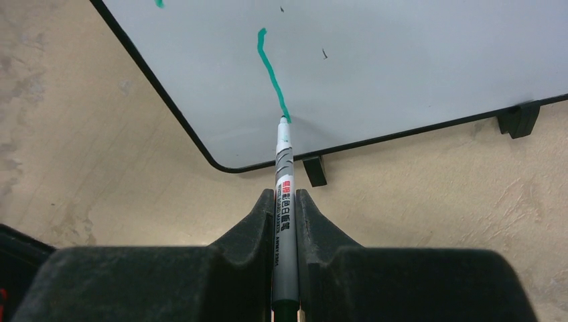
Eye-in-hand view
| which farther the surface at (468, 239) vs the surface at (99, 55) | the surface at (99, 55) |
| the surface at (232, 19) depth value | 16 centimeters |
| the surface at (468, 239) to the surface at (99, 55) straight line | 40 centimeters |
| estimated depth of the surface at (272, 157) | 24 centimeters |
